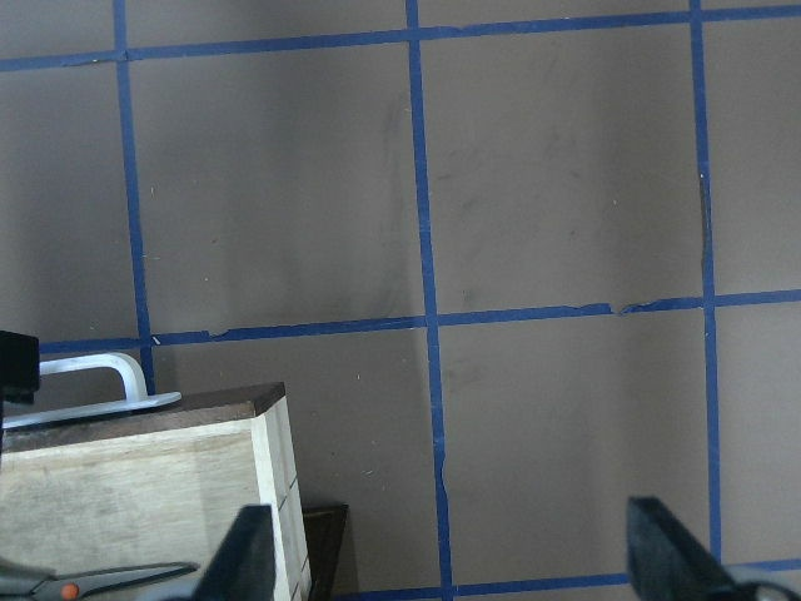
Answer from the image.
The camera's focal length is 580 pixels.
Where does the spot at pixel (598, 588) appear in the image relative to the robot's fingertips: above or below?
below
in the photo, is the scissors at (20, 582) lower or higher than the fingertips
lower
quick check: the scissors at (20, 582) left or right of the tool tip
left
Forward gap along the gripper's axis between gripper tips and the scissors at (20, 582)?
0.20 meters
